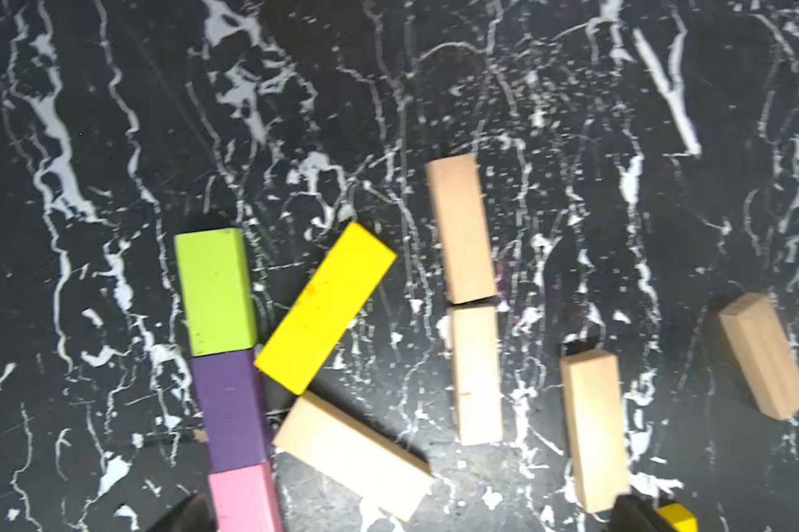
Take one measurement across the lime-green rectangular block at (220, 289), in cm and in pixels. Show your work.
True size ≈ 3.4 cm
Edge pixels: (183, 296), (250, 285)
Size in pixels = √((250 - 183)² + (296 - 285)²) = 68 px
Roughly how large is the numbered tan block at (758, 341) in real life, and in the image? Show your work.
True size ≈ 8.0 cm
Edge pixels: (739, 298), (791, 416)
Size in pixels = √((791 - 739)² + (416 - 298)²) = 129 px
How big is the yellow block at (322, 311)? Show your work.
True size ≈ 9.0 cm
Edge pixels: (276, 380), (374, 237)
Size in pixels = √((374 - 276)² + (380 - 237)²) = 173 px
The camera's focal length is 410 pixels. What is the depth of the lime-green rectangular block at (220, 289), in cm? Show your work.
Distance = focal length × true size / size in pixels = 410 × 3.4 / 68 = 20.5 cm
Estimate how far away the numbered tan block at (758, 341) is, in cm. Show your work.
Distance = focal length × true size / size in pixels = 410 × 8.0 / 129 = 25.4 cm
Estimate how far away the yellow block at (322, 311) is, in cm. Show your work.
Distance = focal length × true size / size in pixels = 410 × 9.0 / 173 = 21.3 cm
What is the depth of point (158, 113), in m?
0.217
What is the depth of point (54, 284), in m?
0.218
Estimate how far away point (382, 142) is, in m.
0.232
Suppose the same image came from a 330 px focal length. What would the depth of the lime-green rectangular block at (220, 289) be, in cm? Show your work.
Distance = focal length × true size / size in pixels = 330 × 3.4 / 68 = 16.5 cm
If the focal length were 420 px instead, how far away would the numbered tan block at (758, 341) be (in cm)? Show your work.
Distance = focal length × true size / size in pixels = 420 × 8.0 / 129 = 26.0 cm
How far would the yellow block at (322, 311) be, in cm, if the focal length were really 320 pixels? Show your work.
Distance = focal length × true size / size in pixels = 320 × 9.0 / 173 = 16.6 cm
